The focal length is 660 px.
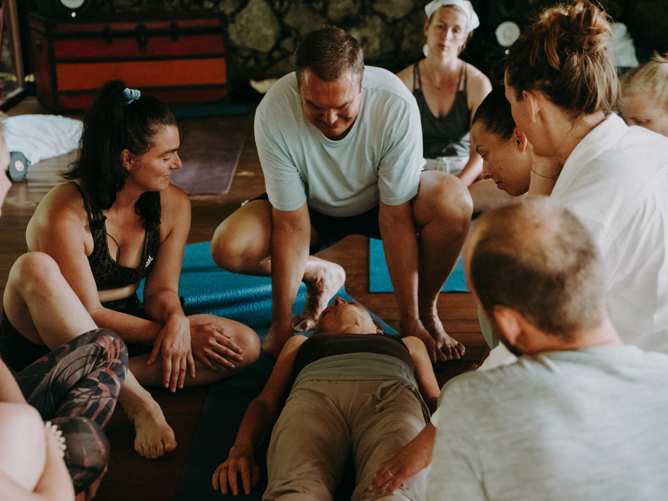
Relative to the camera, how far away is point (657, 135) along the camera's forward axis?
1.25 meters

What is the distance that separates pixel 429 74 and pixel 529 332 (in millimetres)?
2385

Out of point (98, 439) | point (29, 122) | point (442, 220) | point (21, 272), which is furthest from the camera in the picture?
point (29, 122)

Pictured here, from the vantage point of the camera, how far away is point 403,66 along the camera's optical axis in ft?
20.4

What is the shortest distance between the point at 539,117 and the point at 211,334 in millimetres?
1045

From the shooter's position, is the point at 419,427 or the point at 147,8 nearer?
the point at 419,427

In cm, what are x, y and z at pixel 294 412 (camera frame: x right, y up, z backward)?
(-9, -36, -145)

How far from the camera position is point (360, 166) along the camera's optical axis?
2001mm

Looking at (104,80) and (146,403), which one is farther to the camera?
(104,80)

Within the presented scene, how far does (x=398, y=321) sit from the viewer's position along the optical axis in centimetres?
225

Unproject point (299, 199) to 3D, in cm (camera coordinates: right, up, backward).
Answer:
(-11, 16, -202)

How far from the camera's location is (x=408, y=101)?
77.6 inches

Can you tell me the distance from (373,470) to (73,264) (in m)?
0.92

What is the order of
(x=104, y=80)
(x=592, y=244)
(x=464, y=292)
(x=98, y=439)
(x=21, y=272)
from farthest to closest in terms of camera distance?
1. (x=104, y=80)
2. (x=464, y=292)
3. (x=21, y=272)
4. (x=98, y=439)
5. (x=592, y=244)

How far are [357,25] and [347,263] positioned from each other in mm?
4014

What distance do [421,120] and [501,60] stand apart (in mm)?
1477

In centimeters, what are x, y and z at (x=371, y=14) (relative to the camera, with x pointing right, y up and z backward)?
(35, 219, -609)

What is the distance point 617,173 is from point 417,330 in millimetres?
990

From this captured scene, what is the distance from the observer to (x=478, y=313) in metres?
2.14

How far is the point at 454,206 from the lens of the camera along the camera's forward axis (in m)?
2.04

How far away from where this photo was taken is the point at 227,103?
5.79 metres

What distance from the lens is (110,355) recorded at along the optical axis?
144 centimetres

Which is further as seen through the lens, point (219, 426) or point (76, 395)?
point (219, 426)
